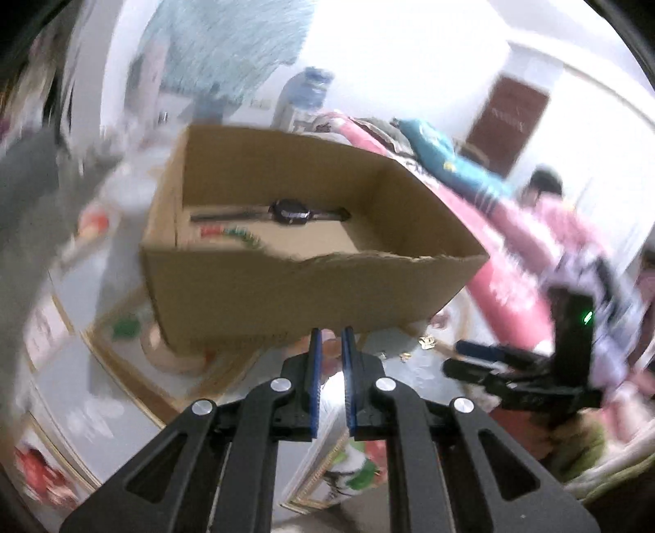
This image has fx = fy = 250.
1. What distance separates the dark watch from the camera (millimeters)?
~316 mm
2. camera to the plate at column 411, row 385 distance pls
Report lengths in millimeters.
Not found
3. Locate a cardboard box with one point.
column 287, row 287
